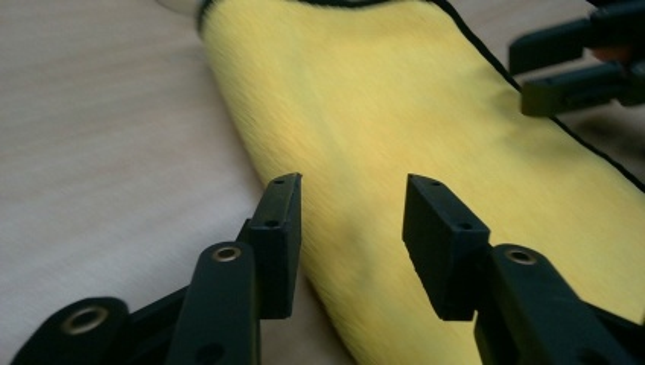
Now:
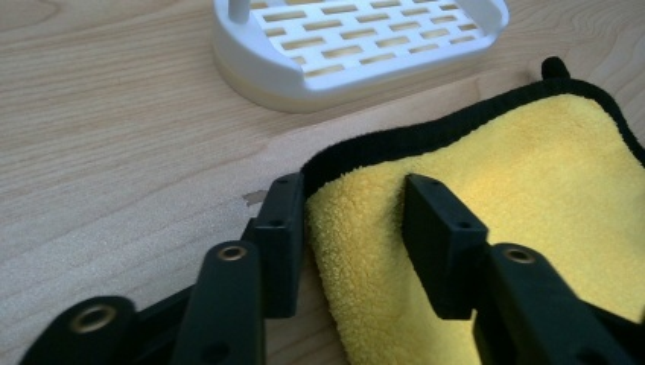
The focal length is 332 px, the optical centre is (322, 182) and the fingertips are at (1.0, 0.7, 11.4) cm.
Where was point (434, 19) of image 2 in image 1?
out of view
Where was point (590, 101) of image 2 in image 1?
[432, 4]
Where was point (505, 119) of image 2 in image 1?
[365, 12]
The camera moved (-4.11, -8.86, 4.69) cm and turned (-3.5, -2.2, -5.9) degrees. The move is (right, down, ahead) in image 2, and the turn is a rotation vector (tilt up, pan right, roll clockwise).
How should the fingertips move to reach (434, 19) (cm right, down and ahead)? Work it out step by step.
Match in image 1: out of view, so can't triangulate
Depth by eye ≈ 18.7 cm
Right of the camera = (x − centre x) × depth / focal length = (434 − 322) × 18.7 / 332 = 6.3 cm
Down from the camera = (y − centre y) × depth / focal length = (19 − 182) × 18.7 / 332 = -9.2 cm
Offset = (right, down, depth) − fingertips = (6.3, -9.2, 18.7) − (1.0, 0.7, 11.4) = (5.3, -9.9, 7.3) cm
Between the fingers? no
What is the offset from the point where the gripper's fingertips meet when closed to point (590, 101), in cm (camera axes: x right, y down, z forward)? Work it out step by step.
Match in image 1: (432, 4)
Lens distortion: small
Corrected for the turn = (432, 4) rotated by (3.5, 2.2, 5.9) degrees = (470, -12)
Disparity in x = 470 − 590 = -120 px
Pixels from centre = 470 − 322 = 148 px
Depth = (focal length × move right − pixels from centre × move ahead) / disparity = (332 × (-4.11) − 148 × 4.69) / (-120) = (-1364.52 − 694.12) / (-120) = -2058.64 / (-120) = 17.2 cm
Right of the camera ≈ 14.1 cm
Down from the camera ≈ -4.3 cm
Offset = (right, down, depth) − fingertips = (14.1, -4.3, 17.2) − (1.0, 0.7, 11.4) = (13.1, -5.0, 5.8) cm
Between the fingers? no
